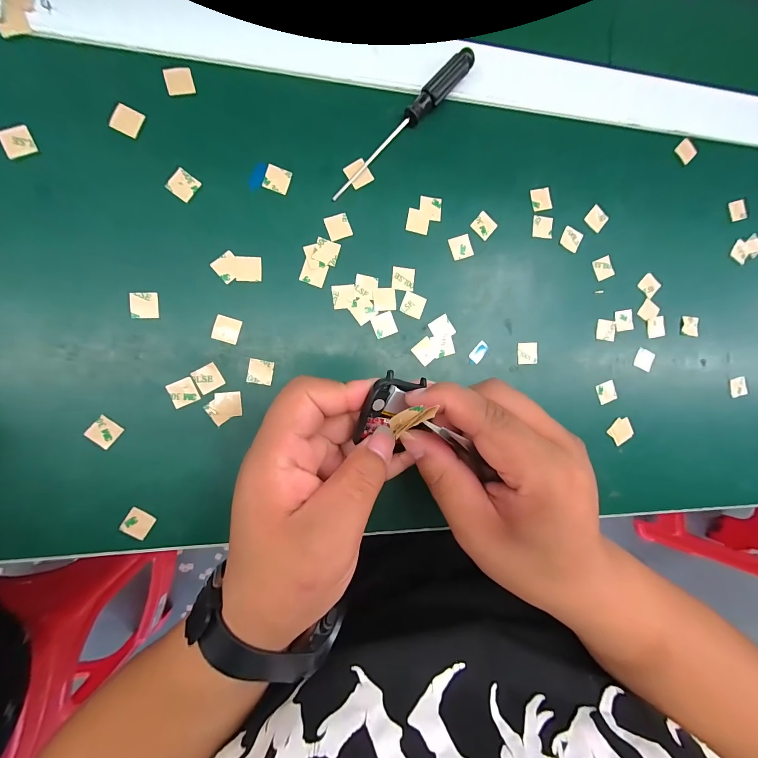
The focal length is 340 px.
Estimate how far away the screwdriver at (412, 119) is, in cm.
22.2
